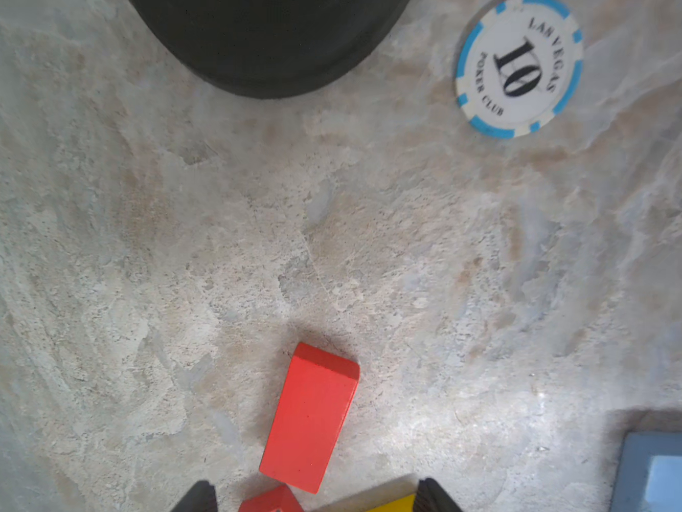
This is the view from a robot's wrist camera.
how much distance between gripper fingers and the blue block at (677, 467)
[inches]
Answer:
5.6
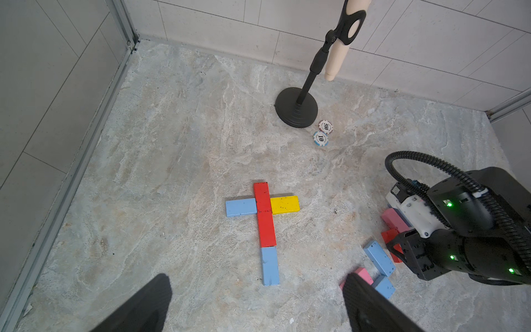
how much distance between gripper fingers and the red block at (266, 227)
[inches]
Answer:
10.3
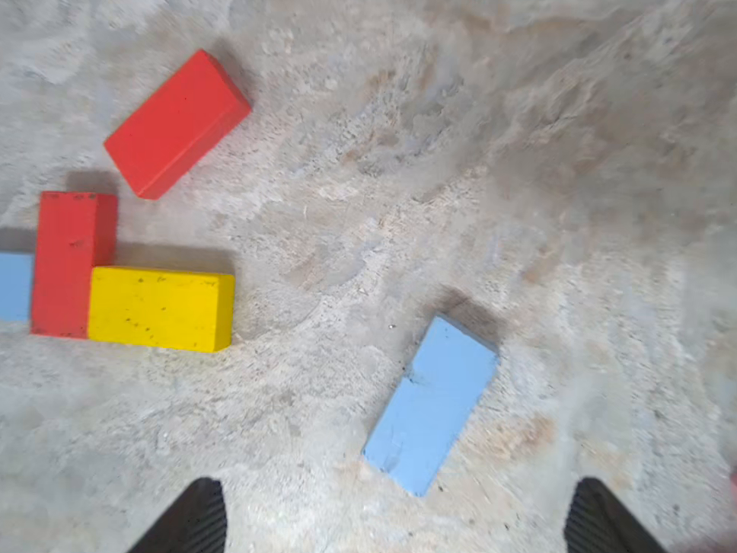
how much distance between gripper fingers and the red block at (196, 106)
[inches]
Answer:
6.9
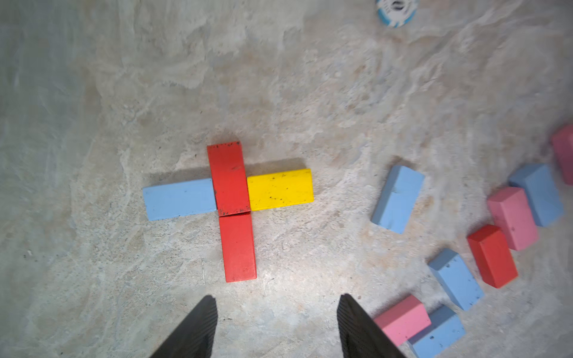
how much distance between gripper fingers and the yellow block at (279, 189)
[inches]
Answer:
3.9
